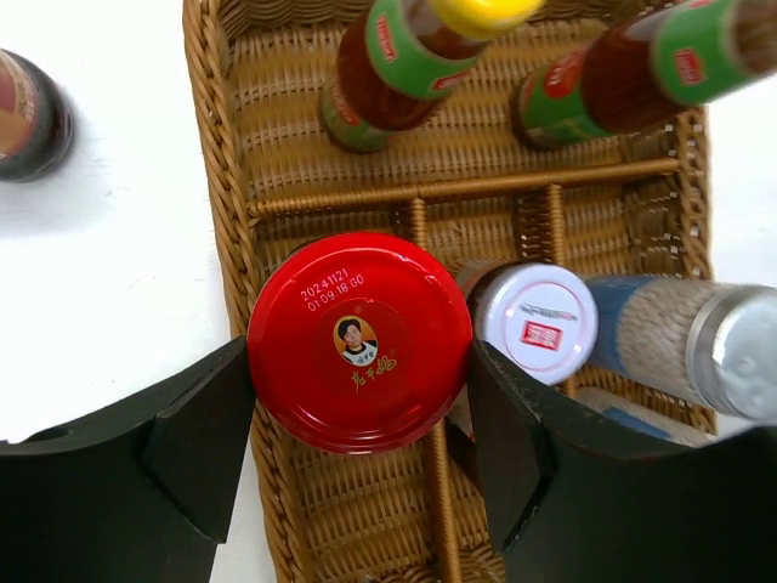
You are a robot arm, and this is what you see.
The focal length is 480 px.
<question>What's the jar at (359, 328)'s width? (in cm) Leave out the unit.</question>
<answer>6.0</answer>
<question>Estimate how far from the lens the wicker tray is. (in cm) Leave out the unit.</question>
<answer>34.4</answer>
